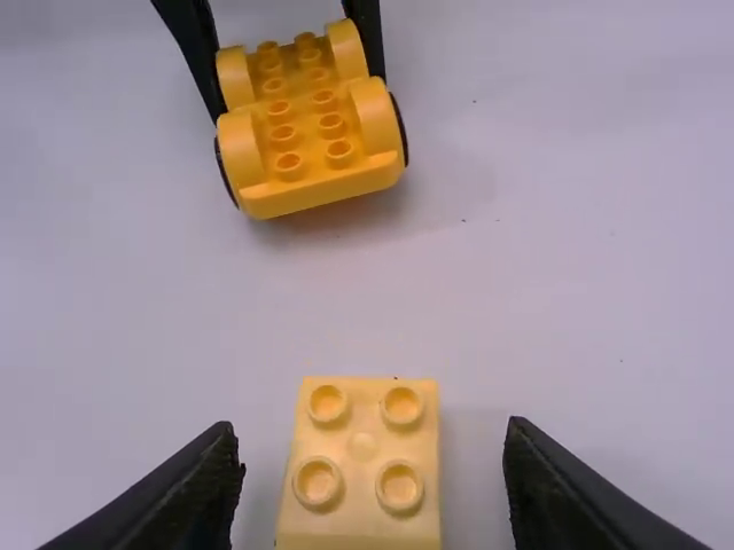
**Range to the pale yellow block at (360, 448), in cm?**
The pale yellow block at (360, 448) has a depth from the camera of 9.2 cm.

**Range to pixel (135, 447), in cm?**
Pixel (135, 447) has a depth from the camera of 12.0 cm.

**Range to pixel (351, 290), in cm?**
Pixel (351, 290) has a depth from the camera of 14.5 cm.

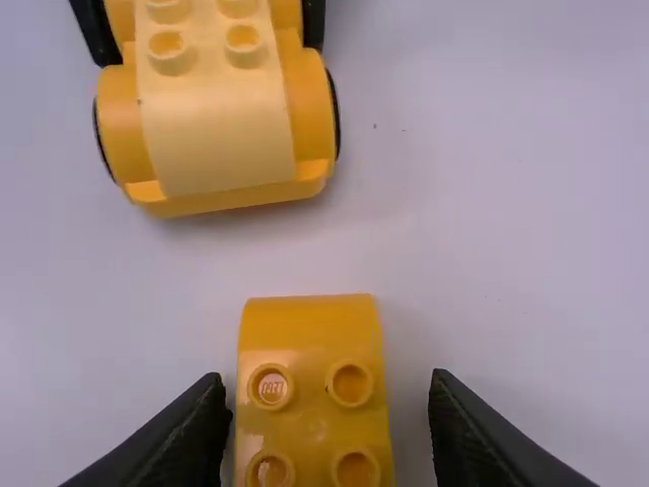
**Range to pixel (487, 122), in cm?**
Pixel (487, 122) has a depth from the camera of 13.2 cm.

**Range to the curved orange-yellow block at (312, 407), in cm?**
The curved orange-yellow block at (312, 407) has a depth from the camera of 7.9 cm.

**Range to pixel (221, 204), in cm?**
Pixel (221, 204) has a depth from the camera of 10.3 cm.

